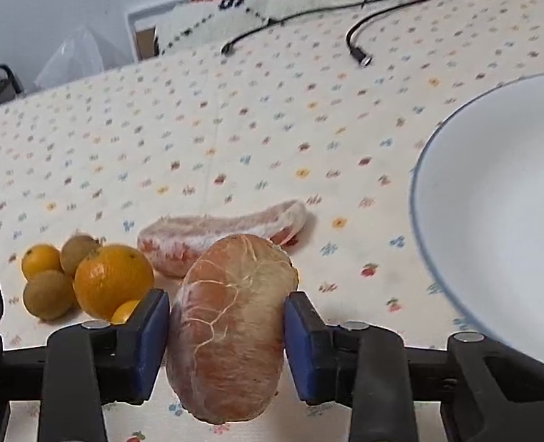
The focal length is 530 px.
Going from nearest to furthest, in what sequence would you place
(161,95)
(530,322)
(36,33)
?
(530,322) < (161,95) < (36,33)

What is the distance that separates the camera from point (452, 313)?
8.14 inches

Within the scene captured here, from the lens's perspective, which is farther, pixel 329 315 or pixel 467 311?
pixel 329 315

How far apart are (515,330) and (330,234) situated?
0.112m

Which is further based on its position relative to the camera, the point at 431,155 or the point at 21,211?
the point at 21,211

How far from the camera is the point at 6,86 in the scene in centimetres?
171.5

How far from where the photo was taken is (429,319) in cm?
20.8

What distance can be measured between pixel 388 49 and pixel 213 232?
0.834 feet

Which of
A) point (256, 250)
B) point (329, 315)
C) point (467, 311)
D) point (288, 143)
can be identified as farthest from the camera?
point (288, 143)

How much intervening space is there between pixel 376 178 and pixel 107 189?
0.180 meters

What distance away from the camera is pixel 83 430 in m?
0.063

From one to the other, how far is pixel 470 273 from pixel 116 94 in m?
0.396

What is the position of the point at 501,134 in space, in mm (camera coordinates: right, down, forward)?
(115, -41, 247)

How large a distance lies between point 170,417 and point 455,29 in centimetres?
38.5

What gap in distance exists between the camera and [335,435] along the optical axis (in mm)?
179

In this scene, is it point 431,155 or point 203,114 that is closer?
point 431,155

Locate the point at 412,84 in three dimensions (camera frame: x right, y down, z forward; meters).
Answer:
(0.099, -0.093, 0.356)

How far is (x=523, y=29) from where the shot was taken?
39.3 cm

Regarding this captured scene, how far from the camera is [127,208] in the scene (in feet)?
1.066

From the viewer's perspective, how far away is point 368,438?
6.5 centimetres

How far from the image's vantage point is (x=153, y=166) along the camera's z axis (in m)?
0.359

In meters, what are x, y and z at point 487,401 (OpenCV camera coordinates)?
(0.032, 0.027, 0.071)

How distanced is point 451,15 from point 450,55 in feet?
0.341
